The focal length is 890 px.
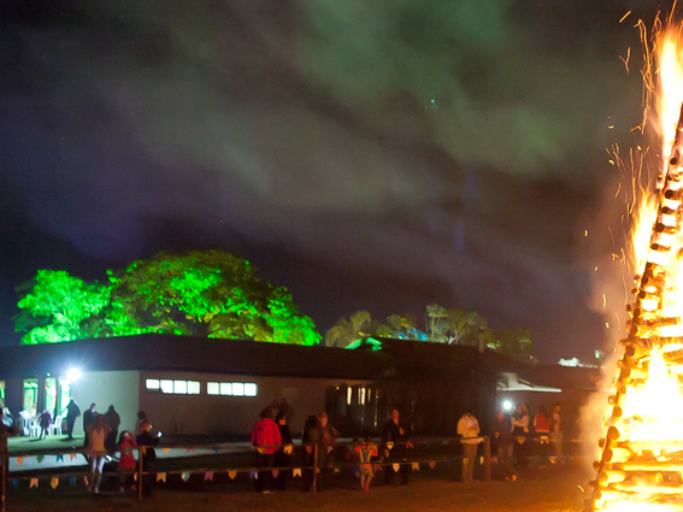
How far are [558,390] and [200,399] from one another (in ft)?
53.0

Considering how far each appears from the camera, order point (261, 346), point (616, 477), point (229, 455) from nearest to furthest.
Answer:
point (616, 477) → point (229, 455) → point (261, 346)

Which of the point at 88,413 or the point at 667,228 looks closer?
the point at 667,228

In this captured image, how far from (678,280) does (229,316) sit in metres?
37.6

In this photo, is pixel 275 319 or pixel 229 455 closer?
pixel 229 455

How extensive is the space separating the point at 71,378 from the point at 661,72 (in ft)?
95.7

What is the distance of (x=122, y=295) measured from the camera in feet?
155

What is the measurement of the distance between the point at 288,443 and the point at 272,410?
1.03 meters

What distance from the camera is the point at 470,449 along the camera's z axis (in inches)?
756

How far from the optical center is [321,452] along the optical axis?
59.1 ft

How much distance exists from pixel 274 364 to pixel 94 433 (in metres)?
21.6

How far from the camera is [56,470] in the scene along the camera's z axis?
18.8m

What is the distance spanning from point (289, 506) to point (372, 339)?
25312 mm

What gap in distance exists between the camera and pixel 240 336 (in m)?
47.3

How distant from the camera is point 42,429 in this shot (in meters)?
35.6

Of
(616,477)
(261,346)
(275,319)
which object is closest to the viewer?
(616,477)

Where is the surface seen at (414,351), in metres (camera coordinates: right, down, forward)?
(2.92, 3.78, 35.41)

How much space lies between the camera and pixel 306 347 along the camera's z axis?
1674 inches

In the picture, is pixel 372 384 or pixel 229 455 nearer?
pixel 229 455

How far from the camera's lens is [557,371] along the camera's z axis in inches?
2169

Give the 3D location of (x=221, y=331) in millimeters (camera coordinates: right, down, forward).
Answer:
(-5996, 3849, 46698)

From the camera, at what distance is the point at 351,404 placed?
3336 cm

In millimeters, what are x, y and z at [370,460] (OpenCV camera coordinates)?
(603, 4160, 18289)
